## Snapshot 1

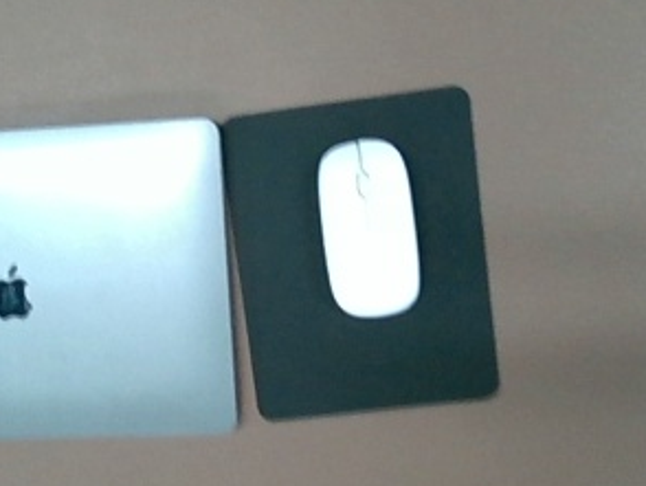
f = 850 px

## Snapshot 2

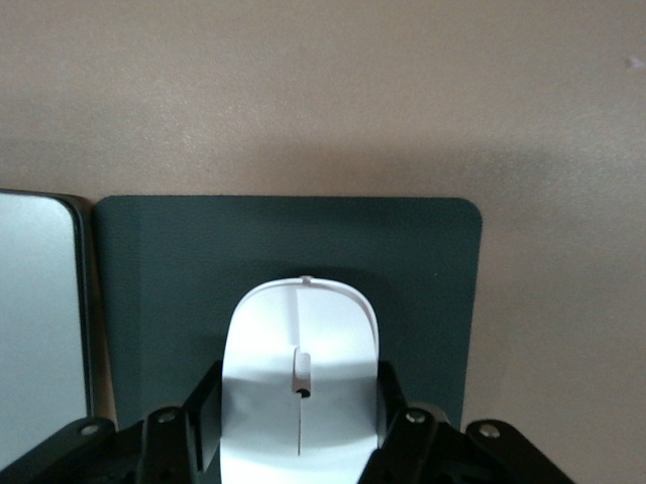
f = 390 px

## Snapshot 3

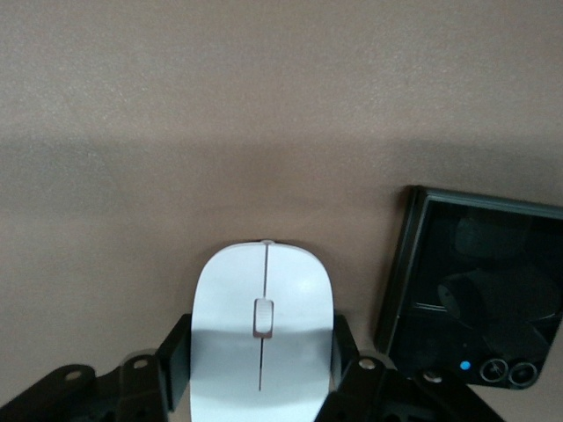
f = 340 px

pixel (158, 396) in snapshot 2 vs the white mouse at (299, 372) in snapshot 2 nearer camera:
The white mouse at (299, 372) in snapshot 2.
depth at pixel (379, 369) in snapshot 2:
5.9 inches.
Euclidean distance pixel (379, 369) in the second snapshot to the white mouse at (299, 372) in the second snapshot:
1.2 inches.
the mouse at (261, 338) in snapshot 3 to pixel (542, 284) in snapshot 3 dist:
4.6 inches.
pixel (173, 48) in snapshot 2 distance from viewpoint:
5.8 inches.
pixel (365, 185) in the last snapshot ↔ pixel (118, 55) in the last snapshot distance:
4.2 inches.
